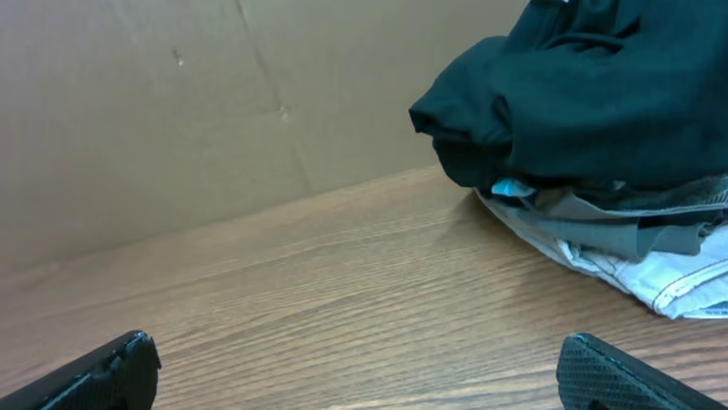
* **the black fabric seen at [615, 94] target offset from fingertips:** right 0.150 metres, up 0.022 metres, forward 0.181 metres
